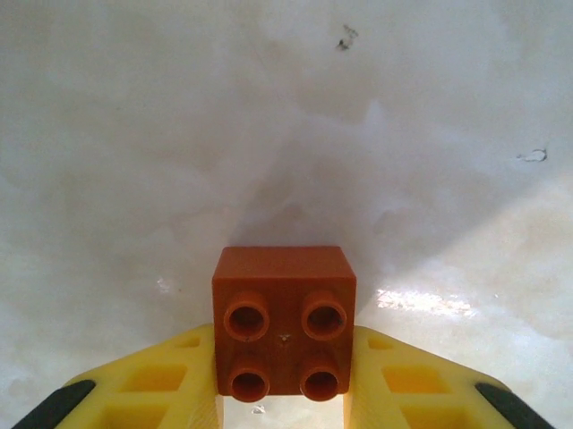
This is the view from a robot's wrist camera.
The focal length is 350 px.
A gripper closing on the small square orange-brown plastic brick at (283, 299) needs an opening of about 3.1 cm.
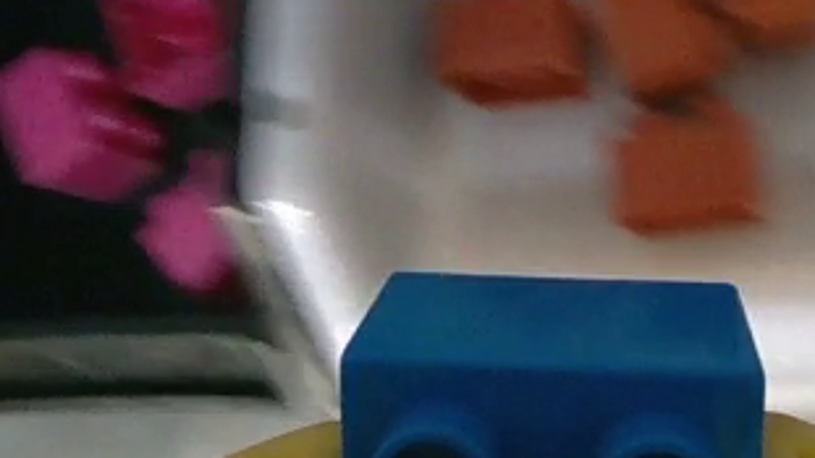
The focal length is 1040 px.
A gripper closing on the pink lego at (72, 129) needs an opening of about 3.2 cm.
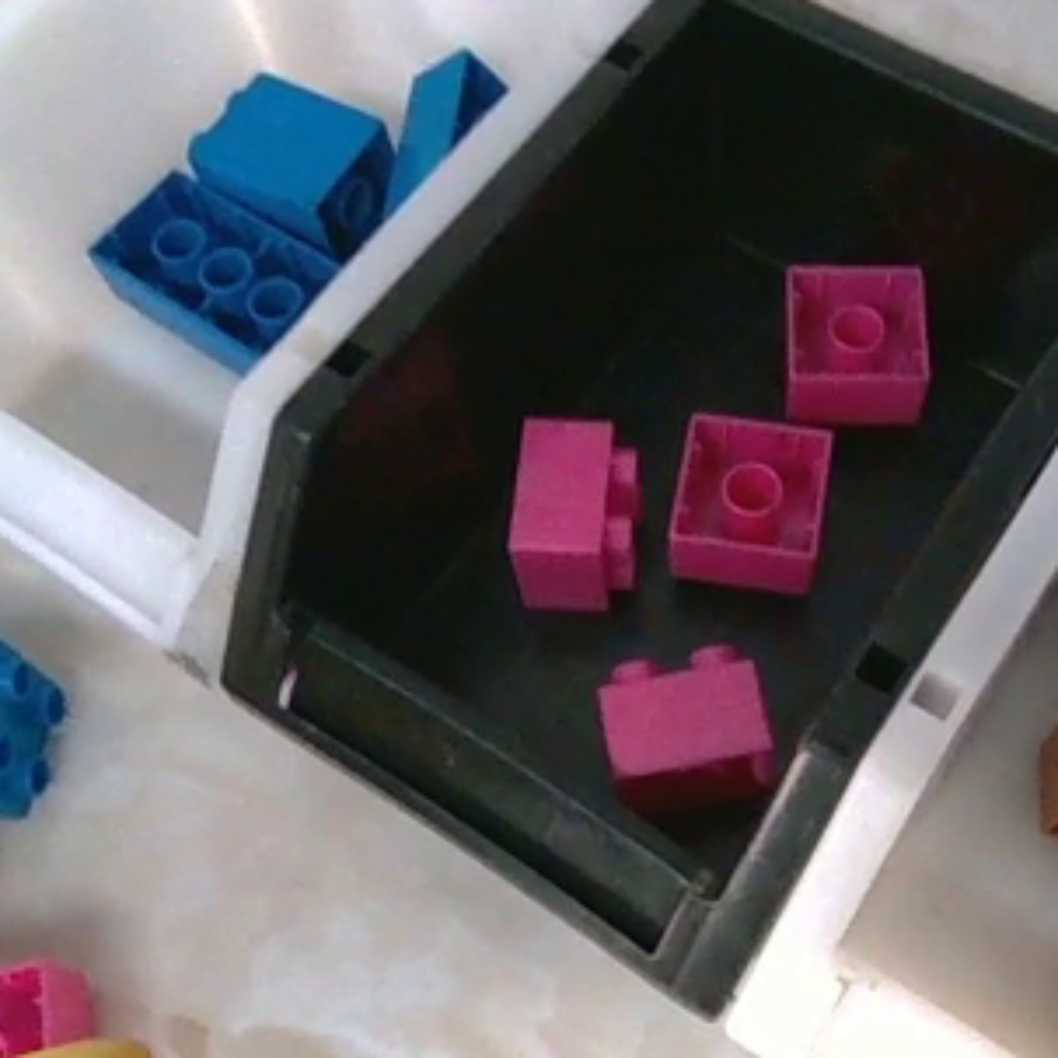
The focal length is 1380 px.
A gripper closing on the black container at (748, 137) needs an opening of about 11.9 cm.
